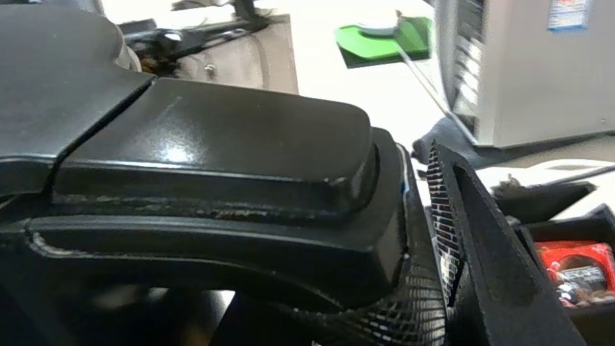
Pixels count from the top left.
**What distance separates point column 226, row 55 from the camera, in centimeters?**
154.3 centimeters.

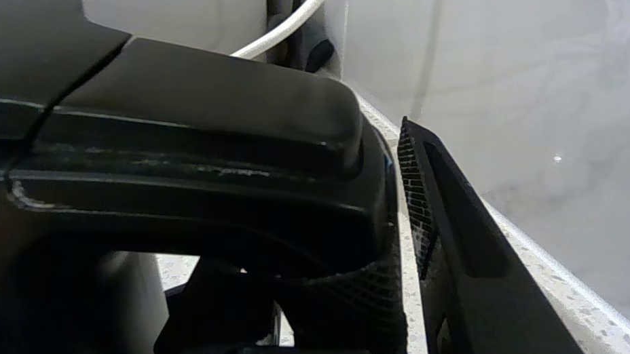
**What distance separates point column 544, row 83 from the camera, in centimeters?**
19.3 centimeters.

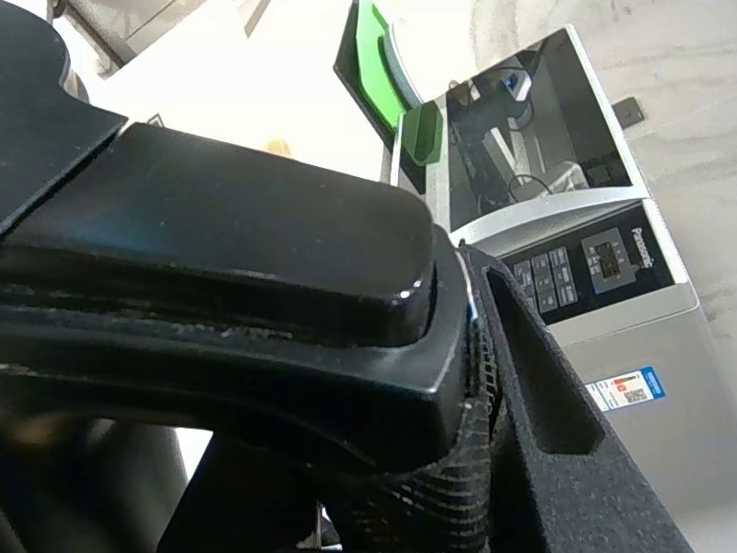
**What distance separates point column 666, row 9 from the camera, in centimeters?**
133.0 centimeters.

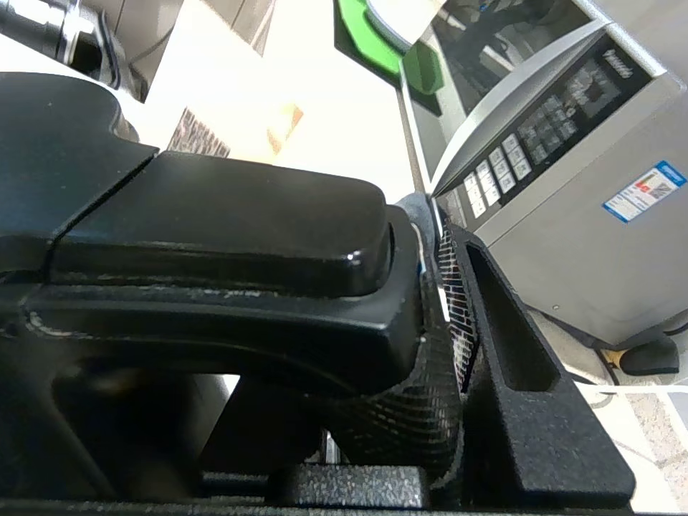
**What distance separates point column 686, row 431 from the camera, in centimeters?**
55.4 centimeters.

